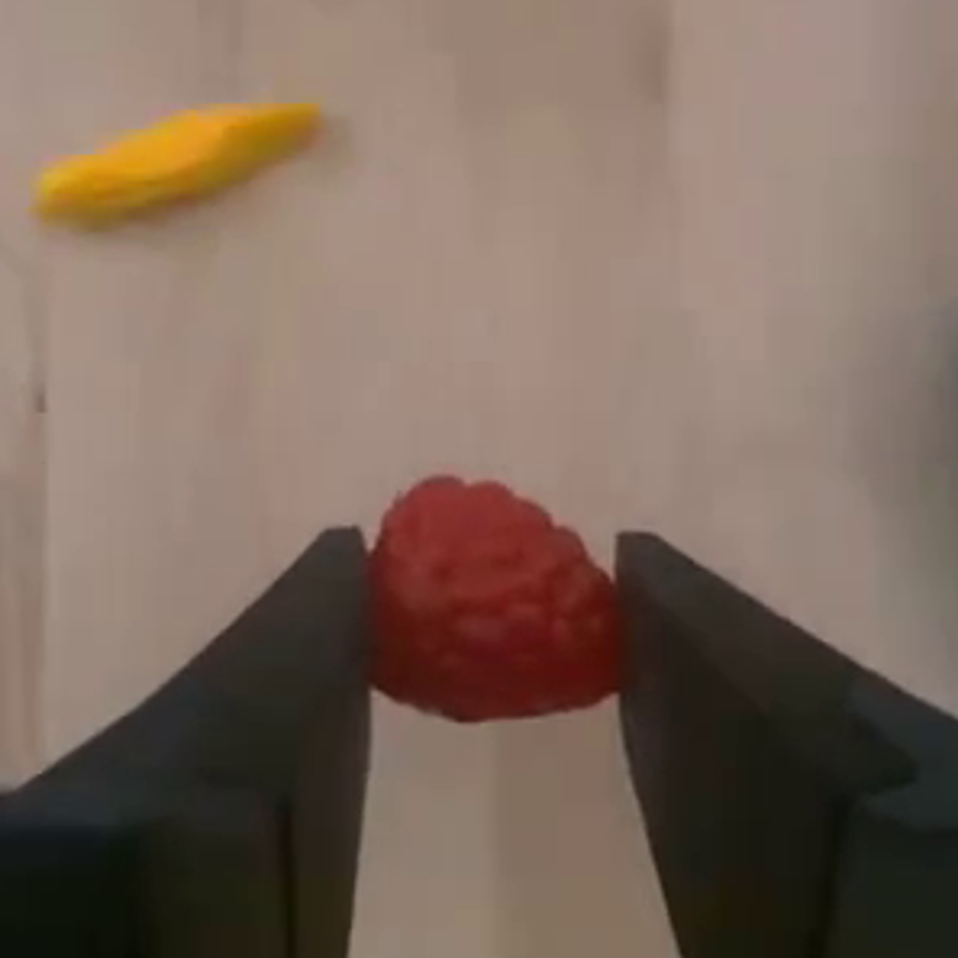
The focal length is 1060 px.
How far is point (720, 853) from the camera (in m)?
0.080
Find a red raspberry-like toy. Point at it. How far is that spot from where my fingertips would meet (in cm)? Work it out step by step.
Where the fingertips would meet: at (501, 601), depth ≈ 10.9 cm
Red raspberry-like toy: at (491, 598), depth ≈ 9.9 cm
Ahead = object depth - fingertip depth = 9.9 - 10.9 = -1.0 cm
Right of the fingertips ≈ -0.2 cm
Down from the fingertips ≈ -0.2 cm
Straight-line distance = √(ahead² + right² + down²) = √((-1.0)² + (-0.2)² + (-0.2)²) = 1.0 cm
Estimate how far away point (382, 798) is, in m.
0.213
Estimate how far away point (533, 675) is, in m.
0.098
